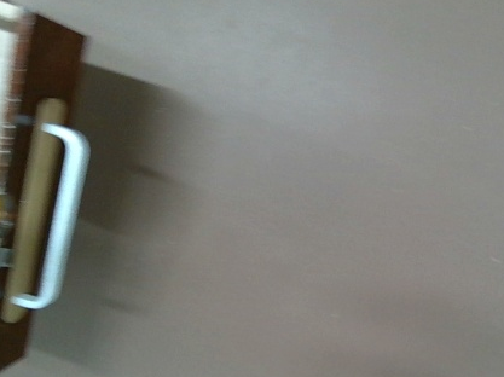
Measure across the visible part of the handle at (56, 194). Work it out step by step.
True span ≈ 16.4 cm
Edges: (38, 309), (68, 126)
Apparent span = sqrt((68 - 38)^2 + (309 - 126)^2) = 185 px
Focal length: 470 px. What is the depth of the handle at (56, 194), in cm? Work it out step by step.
Distance from the camera = focal length * true span / apparent span = 470 * 16.4 / 185 = 41.7 cm
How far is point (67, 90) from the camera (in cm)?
40.5
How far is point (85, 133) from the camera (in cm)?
53.6
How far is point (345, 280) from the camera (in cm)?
53.5
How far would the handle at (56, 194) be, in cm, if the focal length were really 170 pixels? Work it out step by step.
Distance from the camera = focal length * true span / apparent span = 170 * 16.4 / 185 = 15.1 cm
